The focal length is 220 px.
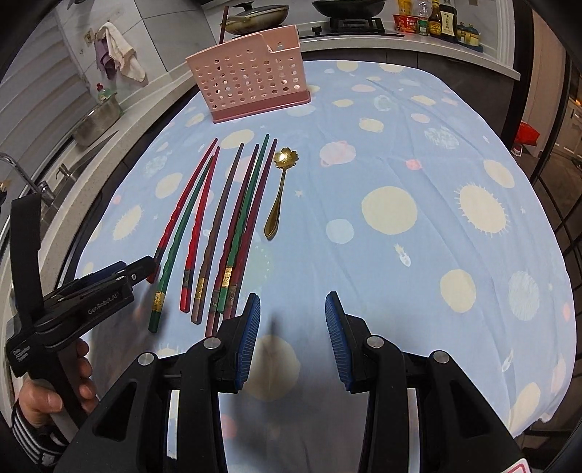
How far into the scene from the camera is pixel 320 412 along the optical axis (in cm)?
11.5

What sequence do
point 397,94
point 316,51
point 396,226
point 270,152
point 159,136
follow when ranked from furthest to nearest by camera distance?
point 316,51 → point 159,136 → point 397,94 → point 270,152 → point 396,226

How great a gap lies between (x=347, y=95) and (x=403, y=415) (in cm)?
42.1

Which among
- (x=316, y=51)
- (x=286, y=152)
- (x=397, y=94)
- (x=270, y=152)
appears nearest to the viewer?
(x=286, y=152)

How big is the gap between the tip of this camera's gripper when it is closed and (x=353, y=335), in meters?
0.05

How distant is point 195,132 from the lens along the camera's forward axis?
356 millimetres

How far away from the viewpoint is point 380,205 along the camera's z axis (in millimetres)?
189

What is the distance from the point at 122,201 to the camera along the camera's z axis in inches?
11.76

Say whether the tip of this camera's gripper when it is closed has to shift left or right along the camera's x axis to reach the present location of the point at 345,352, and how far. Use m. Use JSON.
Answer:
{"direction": "right", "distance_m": 0.019}

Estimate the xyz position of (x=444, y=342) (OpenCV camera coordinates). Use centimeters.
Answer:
(10.5, 6.8, 11.8)

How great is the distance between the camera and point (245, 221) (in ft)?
0.69

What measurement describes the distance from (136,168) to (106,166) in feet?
0.30

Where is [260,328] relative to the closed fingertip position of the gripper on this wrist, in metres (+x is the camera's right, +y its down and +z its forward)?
(-0.024, 0.024, 0.025)

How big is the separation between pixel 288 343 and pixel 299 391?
1.37 inches

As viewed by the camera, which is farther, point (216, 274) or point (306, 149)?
point (306, 149)

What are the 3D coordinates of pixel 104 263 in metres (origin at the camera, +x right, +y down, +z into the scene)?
(-0.264, 0.026, 0.234)

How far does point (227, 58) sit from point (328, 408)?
435 mm

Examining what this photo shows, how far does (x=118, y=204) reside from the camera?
0.976 feet

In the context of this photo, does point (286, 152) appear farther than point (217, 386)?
Yes

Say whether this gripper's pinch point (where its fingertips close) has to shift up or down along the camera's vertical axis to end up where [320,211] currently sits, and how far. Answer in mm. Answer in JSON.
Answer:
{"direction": "up", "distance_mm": 66}

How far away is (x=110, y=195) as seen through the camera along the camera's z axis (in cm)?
35.7

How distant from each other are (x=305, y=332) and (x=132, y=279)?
0.15 m

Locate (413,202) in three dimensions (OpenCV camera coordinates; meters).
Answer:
(0.111, -0.039, 0.183)

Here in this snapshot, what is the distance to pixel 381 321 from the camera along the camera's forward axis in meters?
0.14

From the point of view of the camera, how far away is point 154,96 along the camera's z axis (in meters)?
0.56

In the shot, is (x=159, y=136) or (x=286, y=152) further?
(x=159, y=136)

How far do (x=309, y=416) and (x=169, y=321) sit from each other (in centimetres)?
13.8
